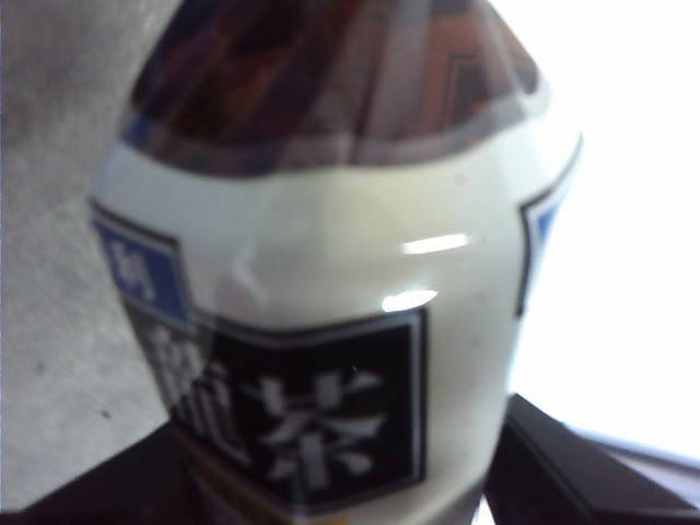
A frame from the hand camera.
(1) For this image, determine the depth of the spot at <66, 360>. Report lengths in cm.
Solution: 25.3
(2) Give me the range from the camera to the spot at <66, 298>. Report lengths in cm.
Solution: 24.7
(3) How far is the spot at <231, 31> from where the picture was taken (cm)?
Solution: 10.3
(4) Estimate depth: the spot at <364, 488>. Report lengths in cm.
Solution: 6.5
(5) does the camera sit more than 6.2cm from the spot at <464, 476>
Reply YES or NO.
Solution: YES.
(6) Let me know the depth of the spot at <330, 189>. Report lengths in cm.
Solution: 7.9
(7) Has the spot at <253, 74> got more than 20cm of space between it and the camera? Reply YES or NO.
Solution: NO.
